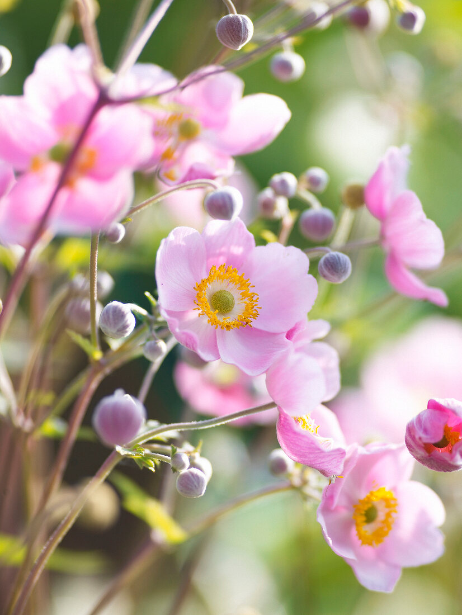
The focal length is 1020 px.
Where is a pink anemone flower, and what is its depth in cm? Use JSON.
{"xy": [404, 228], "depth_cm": 37.6}
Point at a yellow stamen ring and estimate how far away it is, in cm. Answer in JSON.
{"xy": [226, 298], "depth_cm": 37.2}
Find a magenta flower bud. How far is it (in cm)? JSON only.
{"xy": [118, 418], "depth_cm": 33.9}
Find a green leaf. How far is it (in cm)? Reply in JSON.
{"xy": [147, 509], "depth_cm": 41.5}
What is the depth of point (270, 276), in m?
0.348
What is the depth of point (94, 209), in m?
0.309
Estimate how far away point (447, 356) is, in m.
0.554
